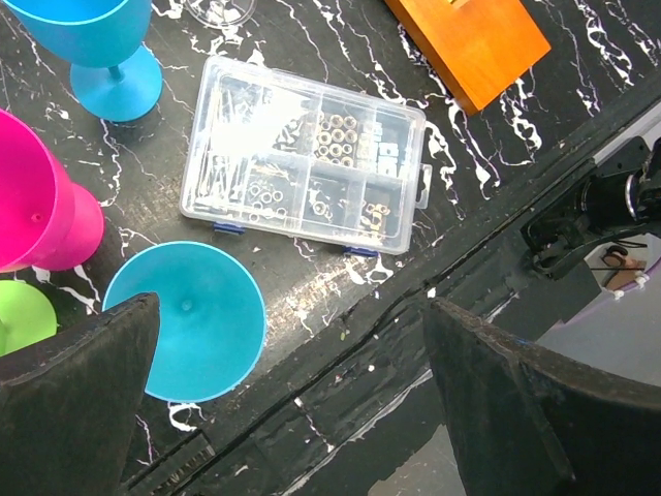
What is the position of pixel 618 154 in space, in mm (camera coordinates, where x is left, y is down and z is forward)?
(-330, -107, 537)

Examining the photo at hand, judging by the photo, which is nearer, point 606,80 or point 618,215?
point 618,215

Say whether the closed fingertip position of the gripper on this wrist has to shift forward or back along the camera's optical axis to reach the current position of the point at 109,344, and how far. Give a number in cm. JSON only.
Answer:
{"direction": "back", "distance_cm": 4.2}

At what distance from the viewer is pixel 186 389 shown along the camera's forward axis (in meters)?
0.235

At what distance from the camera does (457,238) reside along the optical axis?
472 millimetres

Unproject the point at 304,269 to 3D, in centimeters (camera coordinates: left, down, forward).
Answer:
(2.5, 2.0, 41.7)

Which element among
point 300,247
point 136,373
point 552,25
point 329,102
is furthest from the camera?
point 552,25

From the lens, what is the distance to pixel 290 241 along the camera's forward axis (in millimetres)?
415

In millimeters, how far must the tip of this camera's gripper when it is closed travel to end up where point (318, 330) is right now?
277

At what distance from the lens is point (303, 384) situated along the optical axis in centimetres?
41.7

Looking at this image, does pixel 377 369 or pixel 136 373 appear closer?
pixel 136 373

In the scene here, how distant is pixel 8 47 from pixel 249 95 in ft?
0.662

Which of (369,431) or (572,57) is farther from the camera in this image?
(572,57)

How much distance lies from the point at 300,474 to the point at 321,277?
0.600 ft

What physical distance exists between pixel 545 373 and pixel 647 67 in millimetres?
636

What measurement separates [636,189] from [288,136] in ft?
1.069

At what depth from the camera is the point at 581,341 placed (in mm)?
511

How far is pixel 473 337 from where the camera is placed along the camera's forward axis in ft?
0.364

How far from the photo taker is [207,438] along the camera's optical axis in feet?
1.282

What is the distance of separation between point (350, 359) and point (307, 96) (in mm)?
244

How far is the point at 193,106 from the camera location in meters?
0.391

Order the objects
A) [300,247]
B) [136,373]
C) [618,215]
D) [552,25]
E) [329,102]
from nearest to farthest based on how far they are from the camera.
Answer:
1. [136,373]
2. [329,102]
3. [300,247]
4. [618,215]
5. [552,25]

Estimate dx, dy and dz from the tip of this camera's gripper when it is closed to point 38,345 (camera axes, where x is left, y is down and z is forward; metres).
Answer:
(0.051, 0.003, -0.055)

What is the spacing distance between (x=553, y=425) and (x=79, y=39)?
268 millimetres

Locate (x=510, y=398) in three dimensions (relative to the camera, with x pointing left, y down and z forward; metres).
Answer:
(-0.036, 0.031, 0.093)

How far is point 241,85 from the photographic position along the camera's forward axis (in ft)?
1.210

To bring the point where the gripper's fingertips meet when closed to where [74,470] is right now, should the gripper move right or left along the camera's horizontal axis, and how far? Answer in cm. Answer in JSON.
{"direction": "left", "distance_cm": 4.0}
